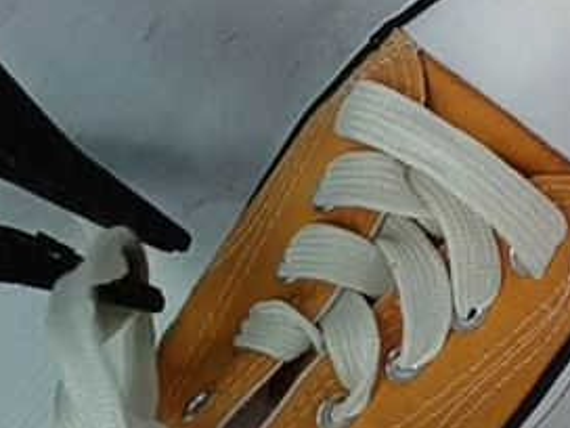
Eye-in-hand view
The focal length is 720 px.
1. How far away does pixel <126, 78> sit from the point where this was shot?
Looks like 0.225m.
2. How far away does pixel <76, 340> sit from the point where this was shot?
Looks like 0.115m.
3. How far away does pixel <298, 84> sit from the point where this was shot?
Looks like 0.208m.
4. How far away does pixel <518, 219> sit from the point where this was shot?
Looks like 0.132m.
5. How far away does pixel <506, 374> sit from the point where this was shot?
Looks like 0.143m.
